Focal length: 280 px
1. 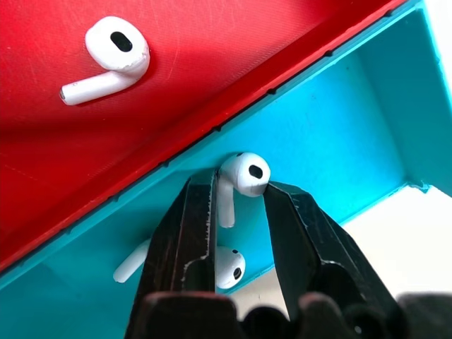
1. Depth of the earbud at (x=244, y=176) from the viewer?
The camera is 9.5 cm from the earbud at (x=244, y=176).
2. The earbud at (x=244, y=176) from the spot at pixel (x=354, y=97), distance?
roughly 5.9 cm
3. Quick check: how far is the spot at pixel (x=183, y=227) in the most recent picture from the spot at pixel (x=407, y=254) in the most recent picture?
Around 13.7 cm.
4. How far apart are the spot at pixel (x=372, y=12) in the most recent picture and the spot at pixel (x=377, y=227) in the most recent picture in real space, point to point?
Roughly 10.3 cm in a straight line.
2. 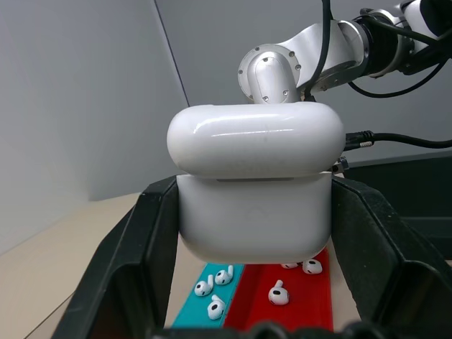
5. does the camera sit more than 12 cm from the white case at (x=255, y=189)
no
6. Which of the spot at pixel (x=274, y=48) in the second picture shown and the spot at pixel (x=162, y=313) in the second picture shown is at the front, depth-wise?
I'd say the spot at pixel (x=162, y=313) in the second picture shown.
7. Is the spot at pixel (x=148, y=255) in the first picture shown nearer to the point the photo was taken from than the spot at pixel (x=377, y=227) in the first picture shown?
yes
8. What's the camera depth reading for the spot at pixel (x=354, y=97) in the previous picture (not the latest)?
11.3 cm or so.
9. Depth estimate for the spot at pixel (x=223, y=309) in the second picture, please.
It's roughly 25.3 cm from the lens.
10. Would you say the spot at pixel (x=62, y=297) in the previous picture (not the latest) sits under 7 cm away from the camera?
no
